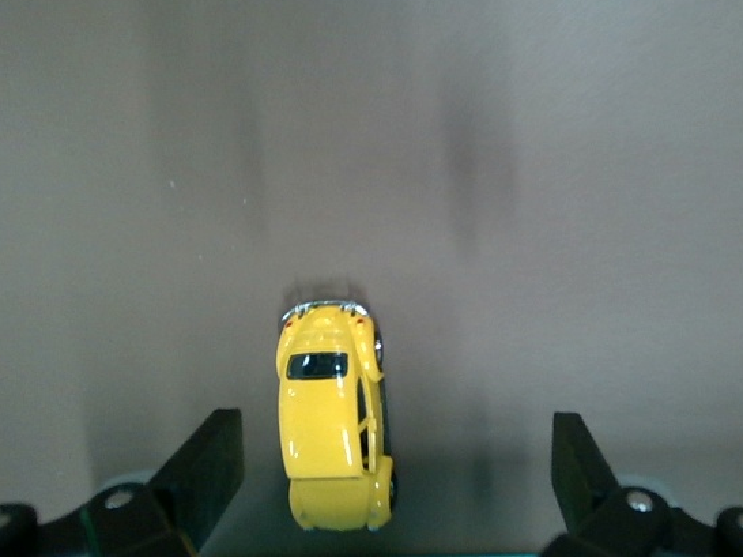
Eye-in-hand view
To line the tool tip up with the yellow beetle car seen at (339, 465), do you move up or down in the image?

down

Tell me the distance from the camera to the yellow beetle car seen at (339, 465).

216 millimetres

Does the yellow beetle car seen at (339, 465) lie left or right of the jaws?

left

